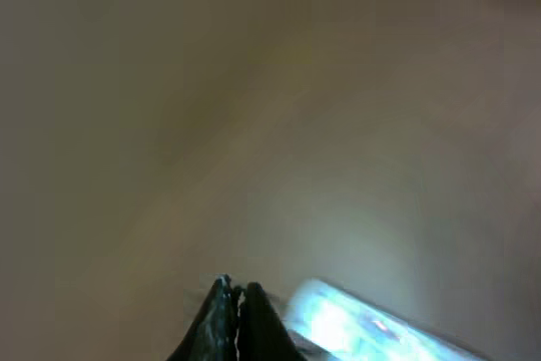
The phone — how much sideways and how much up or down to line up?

Just 109 millimetres to the right and 236 millimetres down.

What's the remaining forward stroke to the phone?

Looks like 201 millimetres.

